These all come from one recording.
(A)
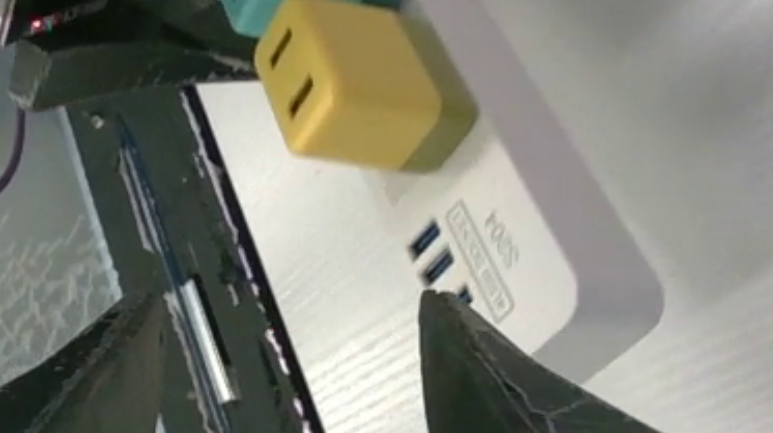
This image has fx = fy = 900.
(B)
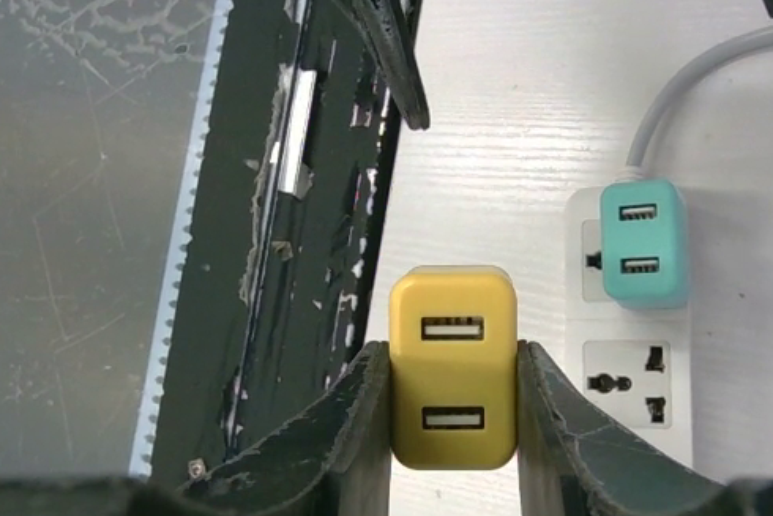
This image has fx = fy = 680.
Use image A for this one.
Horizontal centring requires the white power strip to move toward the left.
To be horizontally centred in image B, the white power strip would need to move left.
